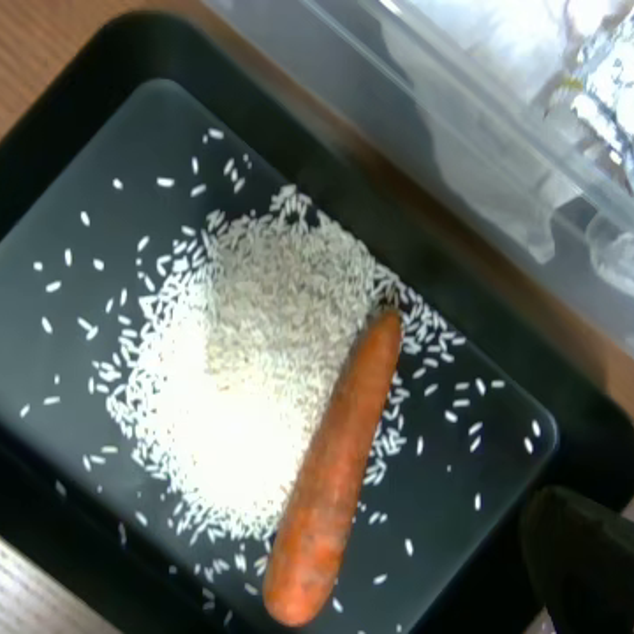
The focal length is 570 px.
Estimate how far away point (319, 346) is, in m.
0.248
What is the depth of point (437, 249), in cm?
23.0
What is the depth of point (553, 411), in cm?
25.7
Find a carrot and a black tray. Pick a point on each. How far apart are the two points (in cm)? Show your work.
Carrot: pixel (305, 560), depth ≈ 22.4 cm
Black tray: pixel (148, 67), depth ≈ 23.7 cm
Gap in the image plane ≈ 20.9 cm
Depth gap = 23.7 − 22.4 = 1.3 cm
Distance = √(gap in the image plane² + depth gap²) = √(20.9² + 1.3²) = 20.9 cm
